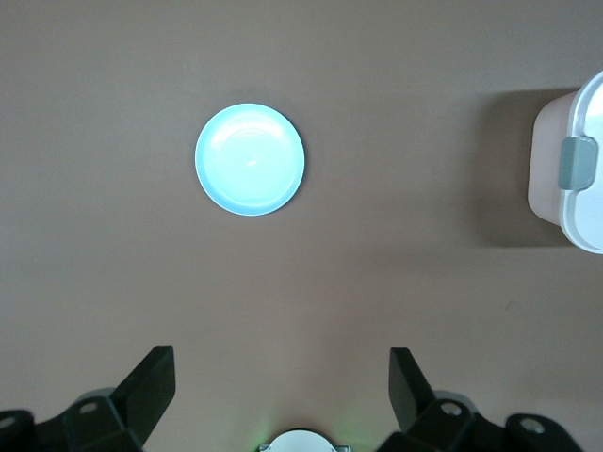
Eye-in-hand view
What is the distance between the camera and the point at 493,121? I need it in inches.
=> 23in.
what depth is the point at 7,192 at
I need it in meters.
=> 0.67m.
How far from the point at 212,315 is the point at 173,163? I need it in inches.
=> 11in.
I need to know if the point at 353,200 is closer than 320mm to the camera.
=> No.
